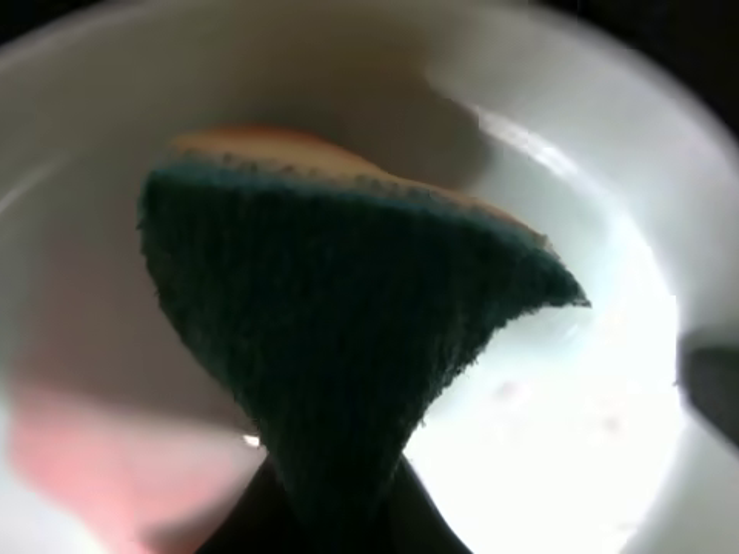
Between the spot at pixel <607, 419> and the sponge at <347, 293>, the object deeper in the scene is the spot at pixel <607, 419>.
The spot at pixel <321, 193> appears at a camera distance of 61 millimetres.
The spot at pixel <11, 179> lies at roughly 75 millimetres from the camera.
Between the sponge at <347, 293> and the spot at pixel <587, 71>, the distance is 58 millimetres.
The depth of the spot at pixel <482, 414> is 108 millimetres.
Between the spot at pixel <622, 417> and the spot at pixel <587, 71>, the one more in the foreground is the spot at pixel <587, 71>.
